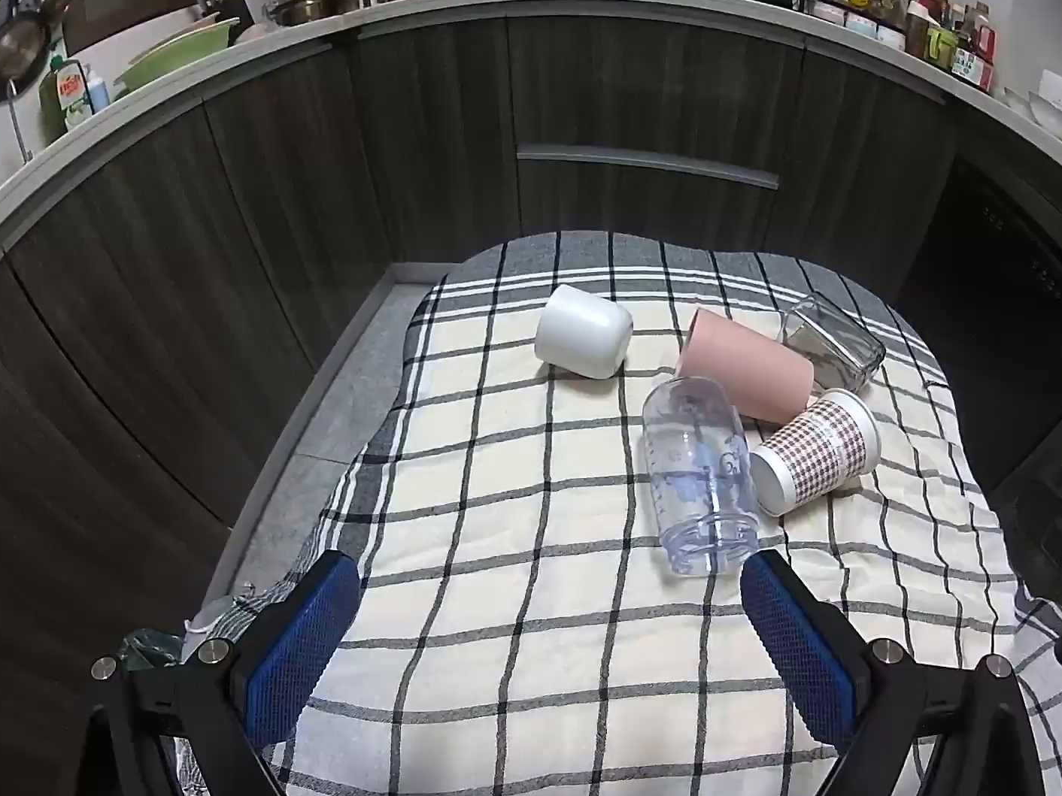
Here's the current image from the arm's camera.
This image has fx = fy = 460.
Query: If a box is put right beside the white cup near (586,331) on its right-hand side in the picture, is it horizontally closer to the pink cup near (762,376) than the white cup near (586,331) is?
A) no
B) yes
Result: B
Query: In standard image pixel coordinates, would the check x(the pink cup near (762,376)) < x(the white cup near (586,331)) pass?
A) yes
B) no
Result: B
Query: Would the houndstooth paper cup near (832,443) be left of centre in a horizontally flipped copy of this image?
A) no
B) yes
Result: B
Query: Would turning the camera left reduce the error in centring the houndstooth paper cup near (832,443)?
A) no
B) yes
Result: A
